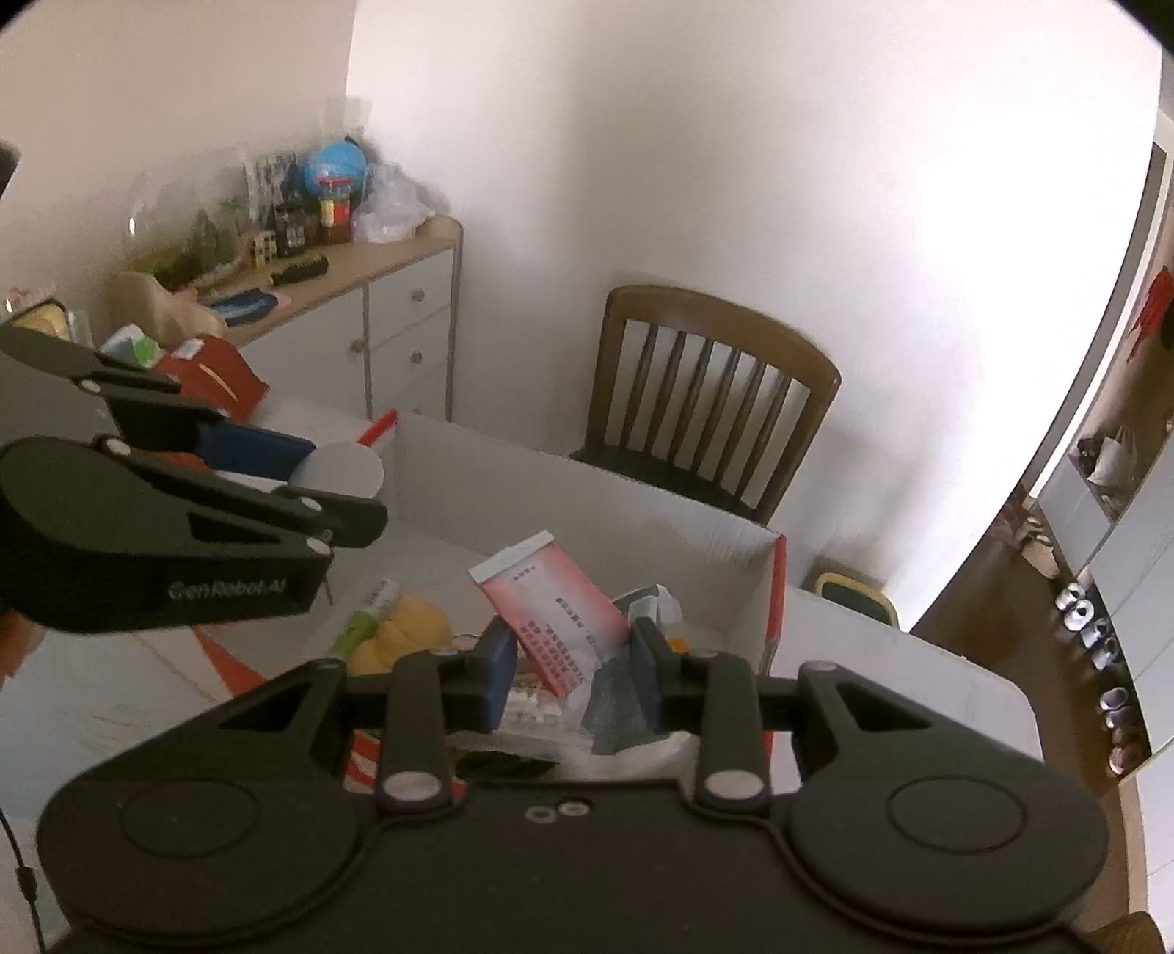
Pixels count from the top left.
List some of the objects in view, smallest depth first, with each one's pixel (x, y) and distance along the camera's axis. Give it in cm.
- yellow plush toy: [414, 624]; 30.2 cm
- green tube: [363, 624]; 32.8 cm
- white cardboard box: [454, 497]; 38.8 cm
- red package: [211, 370]; 44.3 cm
- white cabinet: [318, 356]; 74.3 cm
- brown wooden chair: [757, 335]; 90.4 cm
- white plastic bag: [391, 210]; 90.4 cm

